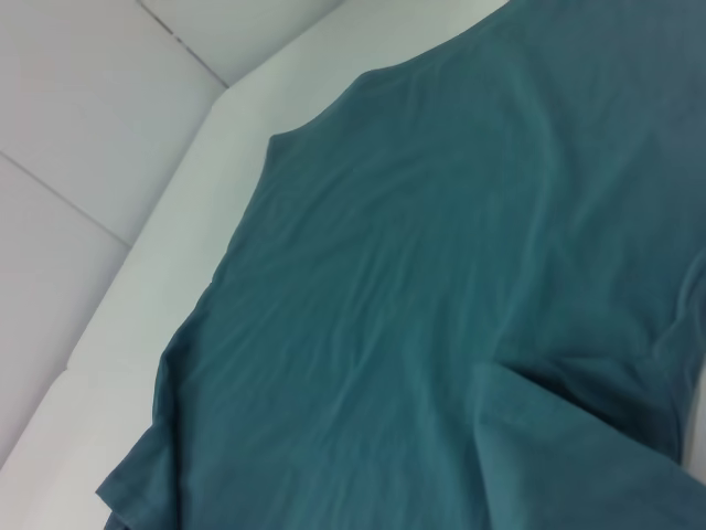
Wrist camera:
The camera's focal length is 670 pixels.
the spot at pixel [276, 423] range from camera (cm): 47.6
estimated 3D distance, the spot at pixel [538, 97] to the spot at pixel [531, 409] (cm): 25.9
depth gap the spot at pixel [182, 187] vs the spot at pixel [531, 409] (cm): 72.2
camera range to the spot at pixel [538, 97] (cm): 49.2
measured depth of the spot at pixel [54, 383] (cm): 90.3
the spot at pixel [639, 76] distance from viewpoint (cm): 42.8
